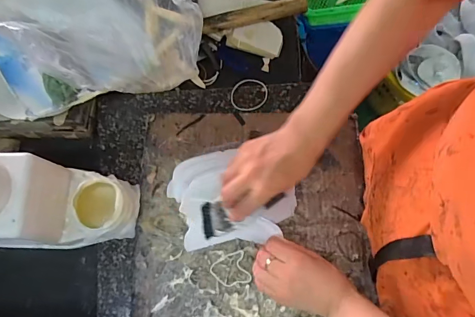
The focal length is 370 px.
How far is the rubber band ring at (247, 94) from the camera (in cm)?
59.9
